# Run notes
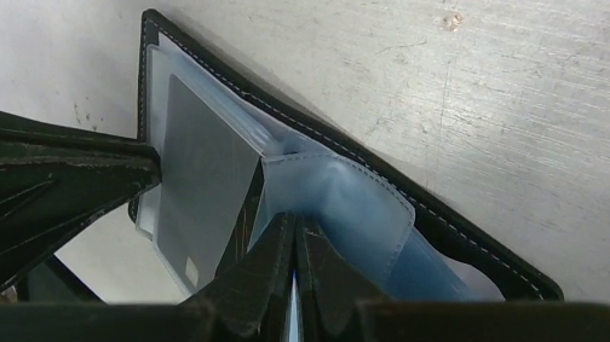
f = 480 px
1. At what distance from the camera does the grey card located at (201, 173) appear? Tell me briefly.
Depth: 16.8 centimetres.
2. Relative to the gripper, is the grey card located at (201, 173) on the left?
Yep.
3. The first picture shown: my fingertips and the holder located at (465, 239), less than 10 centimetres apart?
Yep.
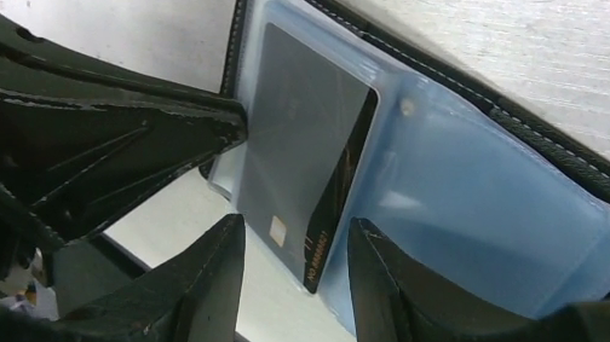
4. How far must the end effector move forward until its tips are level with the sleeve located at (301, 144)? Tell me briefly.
Looks like 3.0 centimetres.
